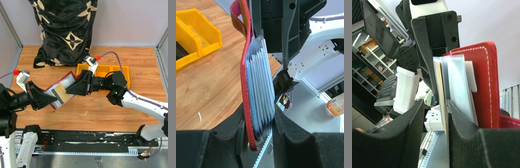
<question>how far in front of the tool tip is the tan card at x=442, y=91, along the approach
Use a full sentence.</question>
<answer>The axial distance from the jaws to the tan card at x=442, y=91 is 1.1cm.</answer>
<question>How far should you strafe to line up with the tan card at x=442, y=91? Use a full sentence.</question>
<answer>The left/right displacement of the tan card at x=442, y=91 relative to the tool tip is 0.8cm to the right.</answer>
